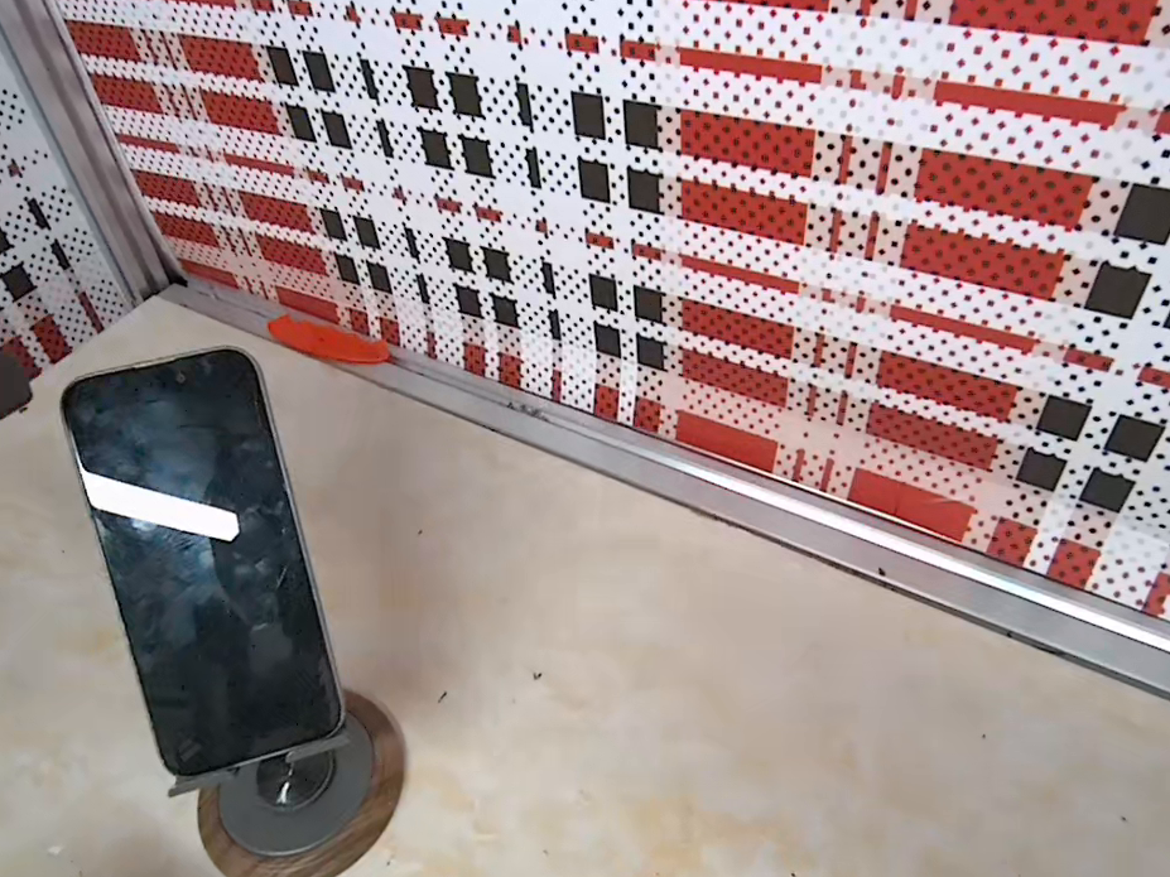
Across, is the phone bigger than 50 millimeters?
(a) No
(b) Yes
b
Estimate how far from the lens the phone is.
(a) 451 millimeters
(b) 642 millimeters
(c) 316 millimeters
(d) 222 millimeters
c
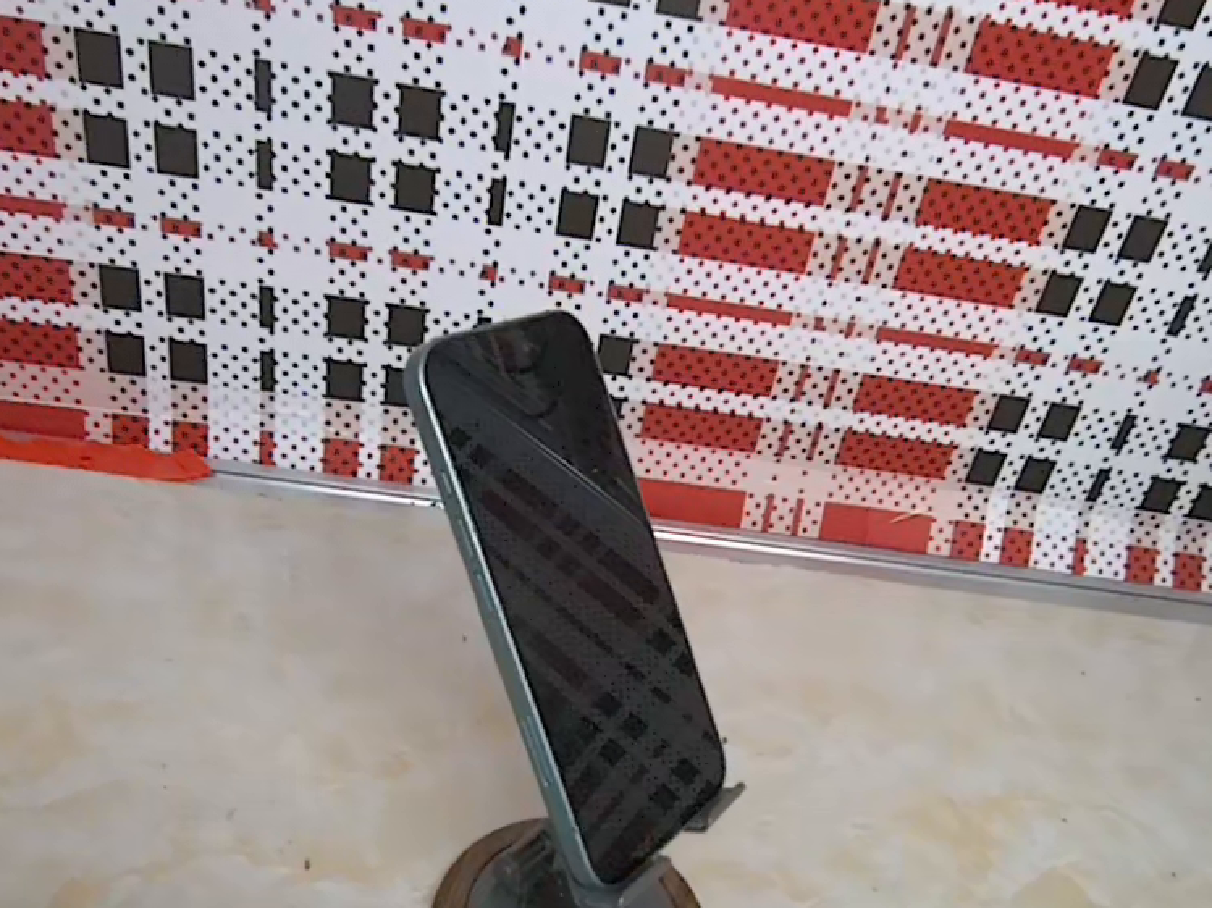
Estimate how far from the lens the dark phone at pixel (543, 495) is.
(a) 652 millimeters
(b) 1418 millimeters
(c) 300 millimeters
c
